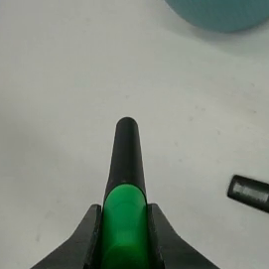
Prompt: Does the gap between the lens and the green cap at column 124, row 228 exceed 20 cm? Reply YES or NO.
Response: NO

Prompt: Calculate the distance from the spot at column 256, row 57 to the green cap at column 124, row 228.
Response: roughly 33 cm

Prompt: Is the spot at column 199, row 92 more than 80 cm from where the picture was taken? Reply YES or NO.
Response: NO

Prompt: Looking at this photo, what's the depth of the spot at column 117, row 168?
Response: roughly 16 cm

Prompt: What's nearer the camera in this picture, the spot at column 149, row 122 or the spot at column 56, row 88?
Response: the spot at column 149, row 122

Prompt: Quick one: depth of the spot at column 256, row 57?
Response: roughly 40 cm

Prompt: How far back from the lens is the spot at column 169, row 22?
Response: roughly 45 cm

